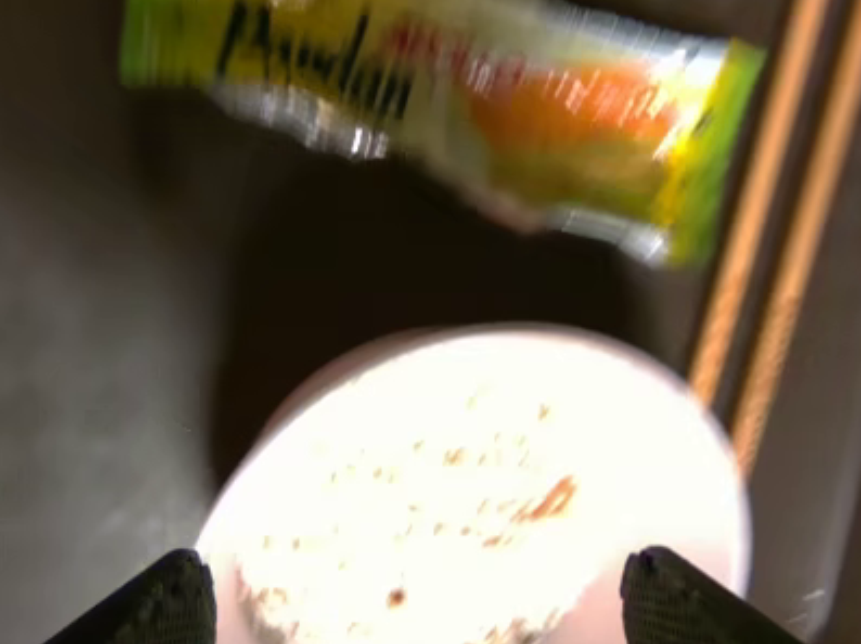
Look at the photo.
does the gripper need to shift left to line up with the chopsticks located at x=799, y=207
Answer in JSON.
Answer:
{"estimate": false}
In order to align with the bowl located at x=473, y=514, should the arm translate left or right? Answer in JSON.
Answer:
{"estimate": "right"}
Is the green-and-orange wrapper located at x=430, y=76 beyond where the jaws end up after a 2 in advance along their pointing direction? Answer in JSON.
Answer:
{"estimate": true}
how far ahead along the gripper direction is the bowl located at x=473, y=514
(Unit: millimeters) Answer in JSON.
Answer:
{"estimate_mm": 67}
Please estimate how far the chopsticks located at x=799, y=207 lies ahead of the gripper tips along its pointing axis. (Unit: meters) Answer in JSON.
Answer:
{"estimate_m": 0.118}
